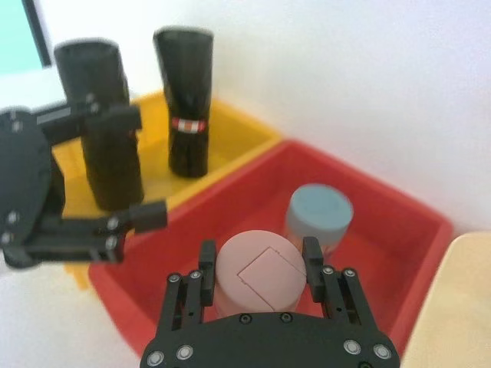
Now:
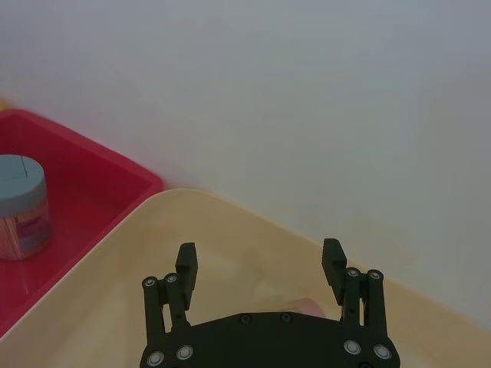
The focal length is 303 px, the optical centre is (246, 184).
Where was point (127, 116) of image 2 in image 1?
[414, 154]
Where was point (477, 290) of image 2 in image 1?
out of view
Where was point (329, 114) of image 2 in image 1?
out of view
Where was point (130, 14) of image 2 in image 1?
[460, 50]
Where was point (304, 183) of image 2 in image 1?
out of view
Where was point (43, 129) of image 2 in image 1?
[321, 165]
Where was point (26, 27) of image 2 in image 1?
[323, 72]
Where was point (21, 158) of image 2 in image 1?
[332, 195]
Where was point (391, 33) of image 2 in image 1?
out of view
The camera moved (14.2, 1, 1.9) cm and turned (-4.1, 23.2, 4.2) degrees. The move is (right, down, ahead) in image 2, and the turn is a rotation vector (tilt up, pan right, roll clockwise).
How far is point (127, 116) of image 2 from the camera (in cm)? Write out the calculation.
In image 1: (414, 154)
Lens distortion: small
With the camera's turn undone = (414, 154) rotated by (4.1, -23.2, -4.2) degrees = (275, 130)
Shift in x = 275 - 127 = 148 px
Pixels from centre = 275 - 246 = 29 px
Depth = (focal length · move right - pixels from centre · move ahead) / shift = (303 · 14.2 - 29 · 1.9) / 148 = (4302.6 - 55.1) / 148 = 4247.5 / 148 = 28.7 cm
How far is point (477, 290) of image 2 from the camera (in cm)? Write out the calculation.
In image 1: out of view, so can't triangulate
Depth ≈ 25.2 cm
